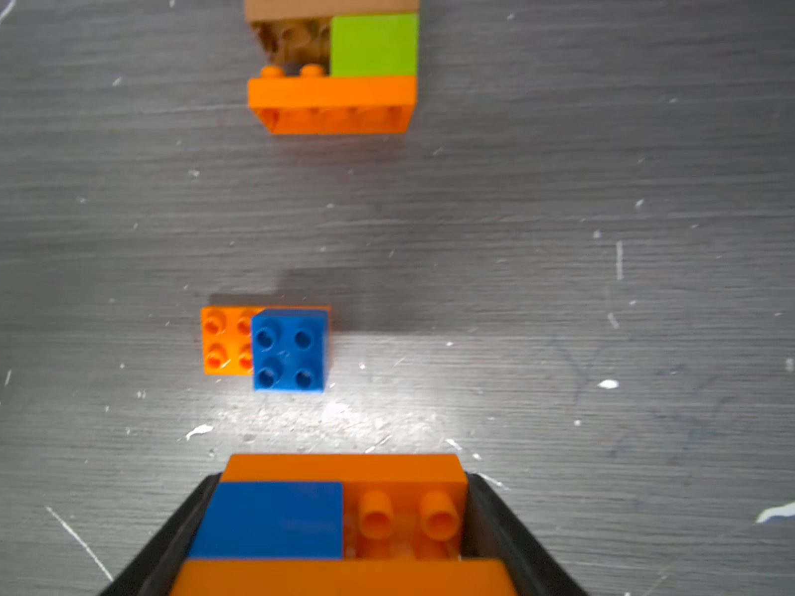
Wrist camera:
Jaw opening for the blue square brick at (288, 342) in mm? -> 32 millimetres
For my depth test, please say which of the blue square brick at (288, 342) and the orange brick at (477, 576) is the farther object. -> the blue square brick
